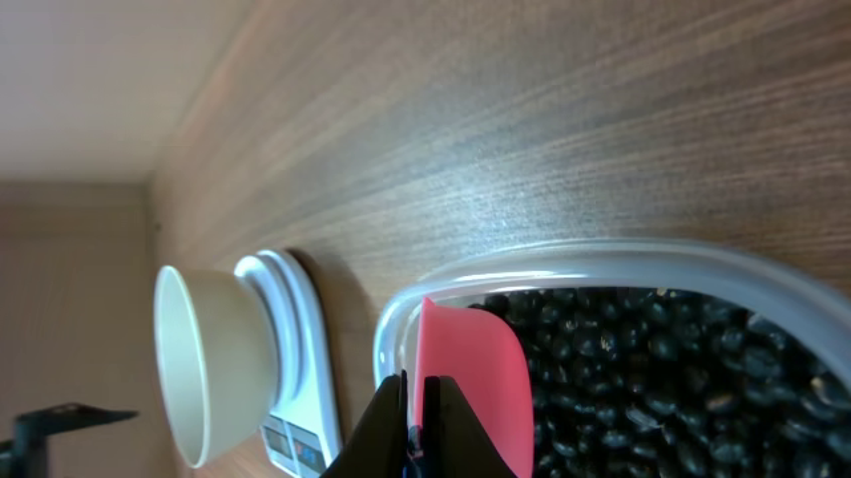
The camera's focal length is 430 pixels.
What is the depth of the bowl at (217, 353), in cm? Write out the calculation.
Actual size ≈ 13.6 cm
Opposite edges: (204, 271), (229, 447)
Size in the image = sqrt((229 - 204)^2 + (447 - 271)^2) = 178 px
Distance from the camera = focal length * actual size / size in the image = 430 * 13.6 / 178 = 32.9 cm
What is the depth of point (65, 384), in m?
0.86
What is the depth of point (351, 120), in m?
0.32
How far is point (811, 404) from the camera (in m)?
0.11
